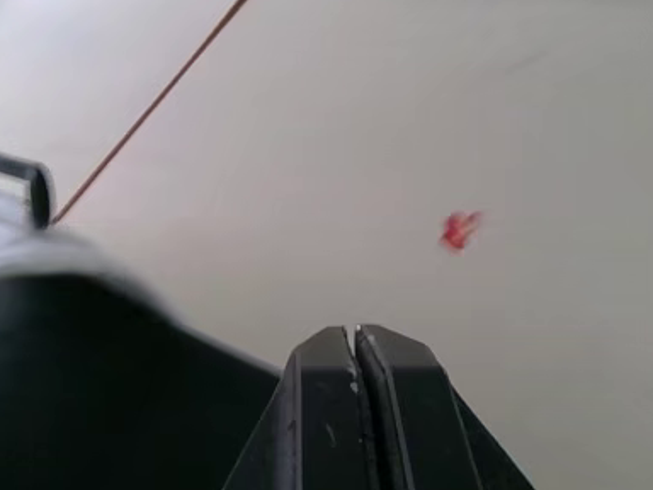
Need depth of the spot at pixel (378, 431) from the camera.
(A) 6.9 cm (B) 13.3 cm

A

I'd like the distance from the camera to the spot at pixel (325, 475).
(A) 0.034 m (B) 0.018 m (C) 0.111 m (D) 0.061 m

D

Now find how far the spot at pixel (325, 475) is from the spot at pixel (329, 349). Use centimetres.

2.1 cm

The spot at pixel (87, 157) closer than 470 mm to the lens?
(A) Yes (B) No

A

